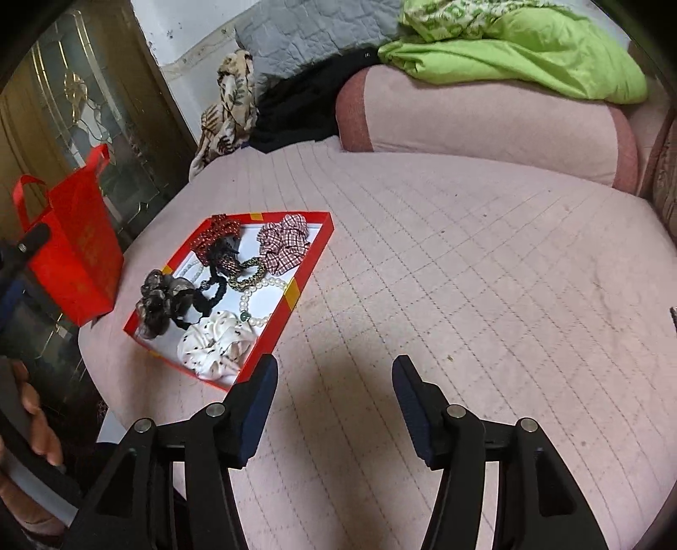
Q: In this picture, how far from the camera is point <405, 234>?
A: About 0.325 m
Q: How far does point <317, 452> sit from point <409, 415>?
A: About 0.136 m
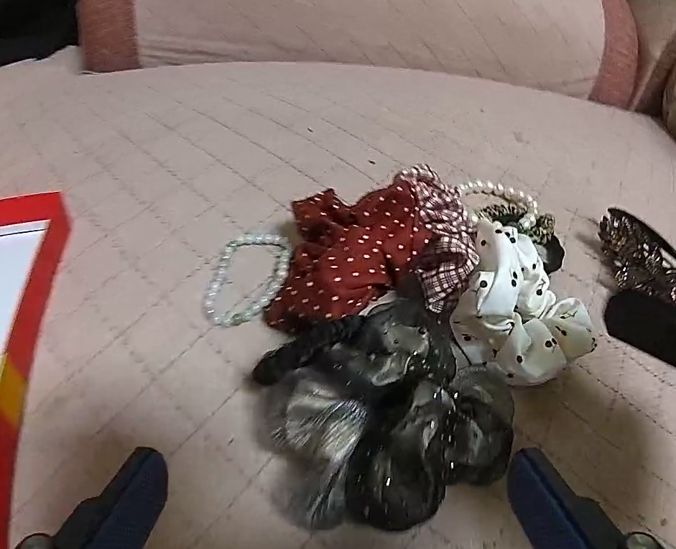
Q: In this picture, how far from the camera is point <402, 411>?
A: About 0.151 m
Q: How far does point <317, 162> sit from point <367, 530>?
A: About 0.251 m
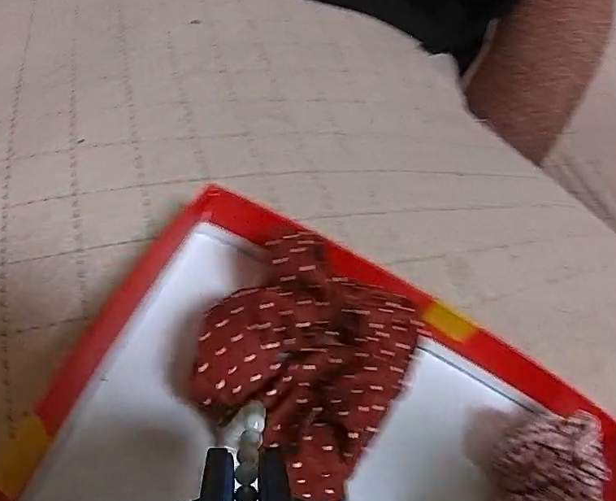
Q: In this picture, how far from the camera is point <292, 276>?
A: About 0.184 m
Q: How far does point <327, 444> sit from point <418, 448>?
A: About 0.061 m
